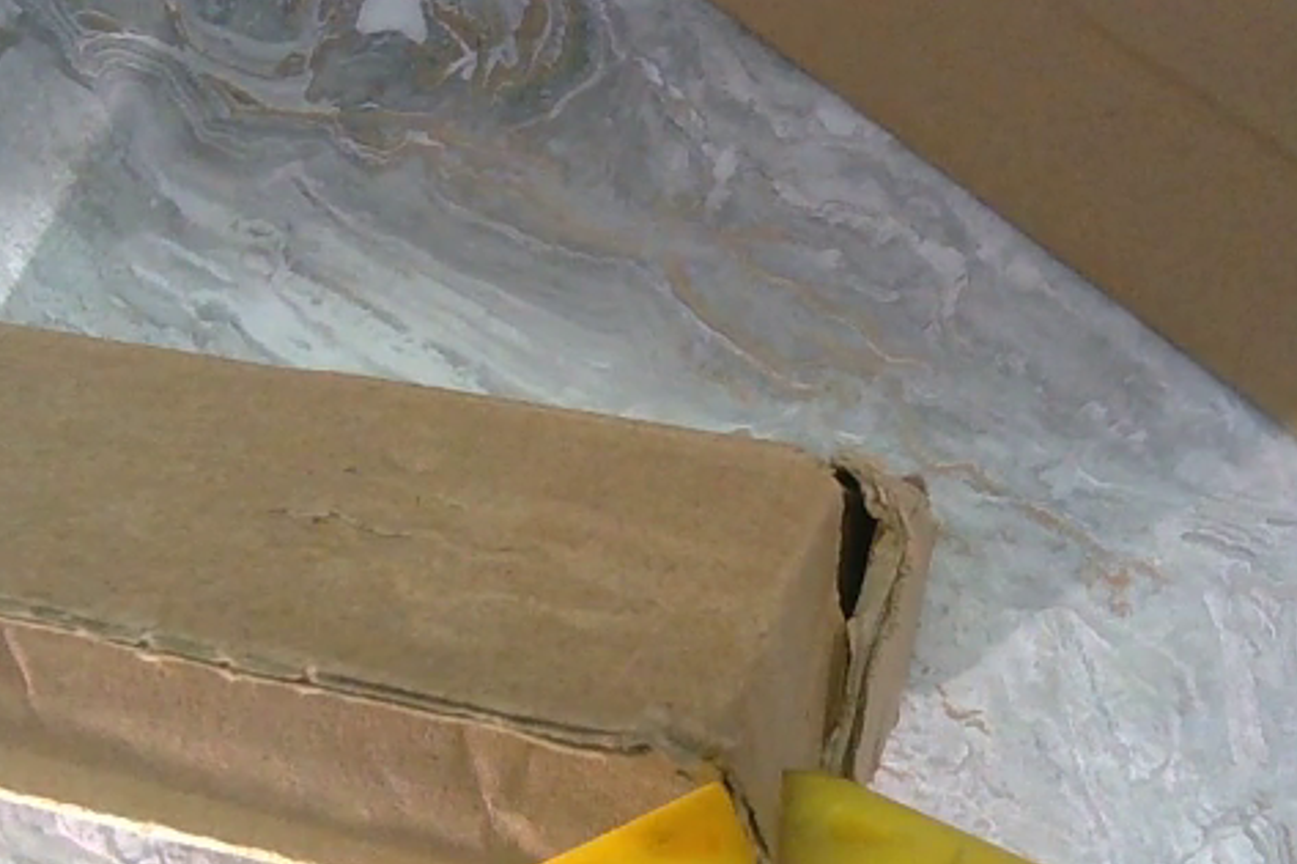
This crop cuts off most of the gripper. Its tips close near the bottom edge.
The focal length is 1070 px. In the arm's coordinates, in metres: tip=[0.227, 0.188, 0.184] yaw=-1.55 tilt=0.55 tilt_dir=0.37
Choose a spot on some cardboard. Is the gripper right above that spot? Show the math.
Cardboard: at (401, 634)
Going straight down, the gripper lands at: (915, 625)
Error right in the image ≈ -0.027 m
Error up in the image ≈ 0.019 m
Image right, in the arm's axes = (cos(yaw), sin(yaw)) = (cos(-1.55), sin(-1.55)) = (0.021, -1.000)
Image up, in the arm's axes = (-sin(yaw), cos(yaw)) = (1.000, 0.021)
Move = error right × image right + error up × image up = -0.027 × (0.021, -1.000) + 0.019 × (1.000, 0.021) = (0.018, 0.027) m
Target = tip + move = (0.227, 0.188) + (0.018, 0.027) = (0.245, 0.215) m
Length of the move = √(0.018² + 0.027²) = 0.032 m
Lined up (within 0.02 m)? 0.032 ≥ 0.02, so no
